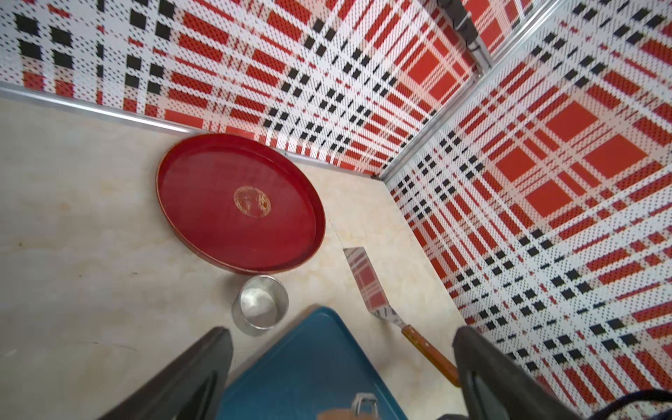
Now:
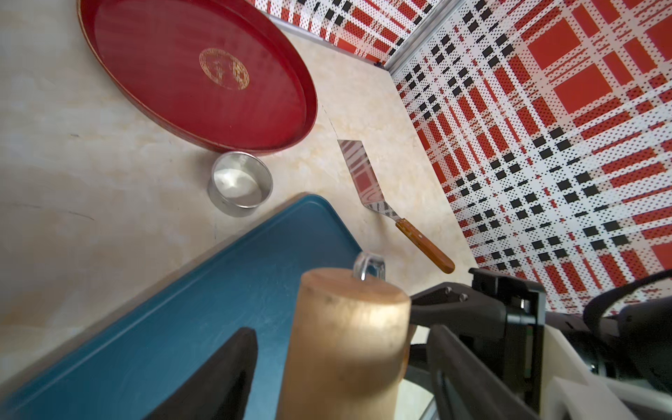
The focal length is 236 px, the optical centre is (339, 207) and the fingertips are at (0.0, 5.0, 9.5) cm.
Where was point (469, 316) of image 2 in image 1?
out of view
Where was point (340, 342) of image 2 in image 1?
out of view
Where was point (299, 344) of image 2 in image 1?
out of view
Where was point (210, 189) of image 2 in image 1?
[234, 310]
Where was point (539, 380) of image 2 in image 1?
out of view
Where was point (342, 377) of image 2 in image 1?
out of view
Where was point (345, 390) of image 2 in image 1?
out of view
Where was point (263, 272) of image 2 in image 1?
[277, 397]
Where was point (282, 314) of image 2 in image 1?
out of view
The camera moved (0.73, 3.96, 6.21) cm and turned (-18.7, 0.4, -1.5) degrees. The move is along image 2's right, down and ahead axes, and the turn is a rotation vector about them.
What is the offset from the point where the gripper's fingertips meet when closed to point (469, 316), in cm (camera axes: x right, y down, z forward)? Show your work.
Match in image 1: out of view, so can't triangulate
Depth by eye ~ 15.7 cm
Right of the camera ~ 8.7 cm
Down from the camera ~ 6.8 cm
Offset = (right, down, depth) - fingertips = (8.7, 6.8, 15.7) - (0.0, 5.0, 9.5) = (8.7, 1.8, 6.2) cm
Is that point where the fingertips would close? no
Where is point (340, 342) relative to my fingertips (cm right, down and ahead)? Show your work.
Match in image 1: out of view, so can't triangulate
Depth by eye ~ 7.7 cm
Right of the camera ~ 0.0 cm
Down from the camera ~ 4.1 cm
Offset = (right, down, depth) - fingertips = (0.0, 4.1, 7.7) - (0.0, 5.0, 9.5) = (0.0, -0.9, -1.8) cm
Is that point where the fingertips would close? maybe
